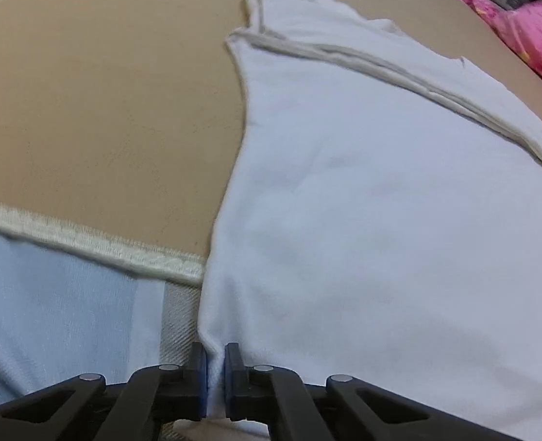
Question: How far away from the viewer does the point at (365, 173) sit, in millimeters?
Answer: Approx. 244 mm.

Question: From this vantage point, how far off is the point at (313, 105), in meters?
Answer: Approx. 0.27 m.

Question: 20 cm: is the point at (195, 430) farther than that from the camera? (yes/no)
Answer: No.

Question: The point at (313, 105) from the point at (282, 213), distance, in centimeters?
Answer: Approx. 12 cm.

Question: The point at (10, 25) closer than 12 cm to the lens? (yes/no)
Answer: No.

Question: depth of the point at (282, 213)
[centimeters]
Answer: Approx. 20 cm.

